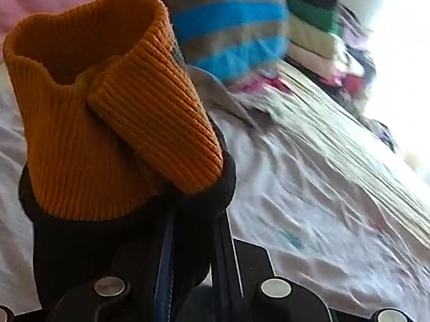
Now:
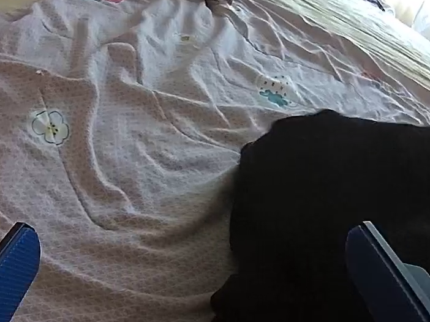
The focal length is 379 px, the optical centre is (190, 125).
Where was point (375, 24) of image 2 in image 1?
[386, 168]
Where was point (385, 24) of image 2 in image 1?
[395, 169]
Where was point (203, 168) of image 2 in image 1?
hidden
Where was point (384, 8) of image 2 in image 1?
[395, 150]
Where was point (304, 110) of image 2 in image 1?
[315, 256]
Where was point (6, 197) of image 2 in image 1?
hidden
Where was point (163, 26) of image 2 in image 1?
hidden
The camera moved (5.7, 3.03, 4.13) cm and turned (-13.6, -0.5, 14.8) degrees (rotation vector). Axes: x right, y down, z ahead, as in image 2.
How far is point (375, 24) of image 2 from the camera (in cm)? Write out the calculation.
Match in image 1: (386, 168)
Lens distortion: too large to triangulate
Estimated depth ~ 116.4 cm
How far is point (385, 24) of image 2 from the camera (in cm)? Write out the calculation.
Match in image 1: (395, 169)
Lens distortion: too large to triangulate
Estimated depth ~ 126.5 cm
